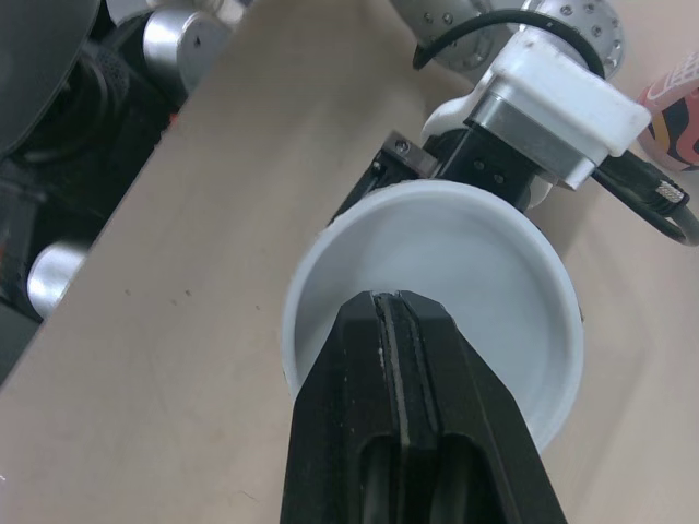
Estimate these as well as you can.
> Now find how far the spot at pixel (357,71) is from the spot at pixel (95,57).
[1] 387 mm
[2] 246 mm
2
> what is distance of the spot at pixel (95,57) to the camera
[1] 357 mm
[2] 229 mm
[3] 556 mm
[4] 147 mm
1
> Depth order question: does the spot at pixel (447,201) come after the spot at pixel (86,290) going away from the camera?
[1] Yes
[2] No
2
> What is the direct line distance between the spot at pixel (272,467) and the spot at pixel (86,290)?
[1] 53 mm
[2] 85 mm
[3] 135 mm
3
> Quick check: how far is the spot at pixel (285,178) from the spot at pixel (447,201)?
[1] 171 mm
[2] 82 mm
1
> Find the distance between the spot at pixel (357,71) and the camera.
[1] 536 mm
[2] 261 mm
2
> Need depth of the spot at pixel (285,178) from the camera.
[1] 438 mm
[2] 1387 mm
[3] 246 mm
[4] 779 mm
3
